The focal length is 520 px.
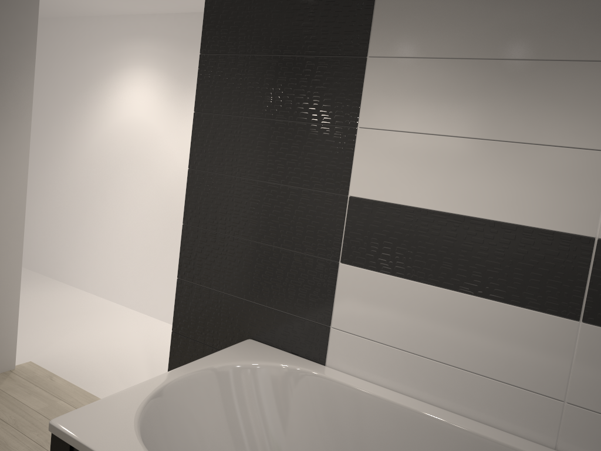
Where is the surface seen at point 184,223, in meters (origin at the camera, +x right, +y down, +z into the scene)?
(-0.58, 0.08, 2.61)

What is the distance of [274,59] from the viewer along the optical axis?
2298 mm

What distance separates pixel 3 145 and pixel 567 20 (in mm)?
2863

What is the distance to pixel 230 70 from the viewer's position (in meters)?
2.43

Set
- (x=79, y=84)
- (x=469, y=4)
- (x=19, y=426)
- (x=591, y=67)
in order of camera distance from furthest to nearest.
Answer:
(x=79, y=84) > (x=19, y=426) > (x=469, y=4) > (x=591, y=67)

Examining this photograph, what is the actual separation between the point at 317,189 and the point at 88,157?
3341 mm

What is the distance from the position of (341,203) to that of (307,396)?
804mm

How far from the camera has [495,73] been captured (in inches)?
71.7

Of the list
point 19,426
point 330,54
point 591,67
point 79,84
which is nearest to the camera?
point 591,67

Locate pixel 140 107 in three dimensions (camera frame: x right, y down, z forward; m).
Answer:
(-1.37, -0.86, 4.45)

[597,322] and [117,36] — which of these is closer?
[597,322]

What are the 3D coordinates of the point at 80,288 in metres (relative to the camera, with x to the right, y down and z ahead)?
(-2.10, 0.76, 4.95)

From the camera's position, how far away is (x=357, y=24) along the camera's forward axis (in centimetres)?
209

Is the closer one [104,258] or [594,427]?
[594,427]

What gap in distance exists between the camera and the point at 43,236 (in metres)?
5.22

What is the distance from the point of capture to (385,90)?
6.67ft

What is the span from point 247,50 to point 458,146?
107cm

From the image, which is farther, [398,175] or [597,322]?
[398,175]

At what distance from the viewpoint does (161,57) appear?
430 cm

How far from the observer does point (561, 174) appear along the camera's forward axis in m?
1.73

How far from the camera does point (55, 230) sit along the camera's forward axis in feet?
16.8

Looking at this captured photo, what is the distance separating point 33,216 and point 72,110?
3.97ft

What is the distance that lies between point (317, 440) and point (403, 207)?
998 millimetres
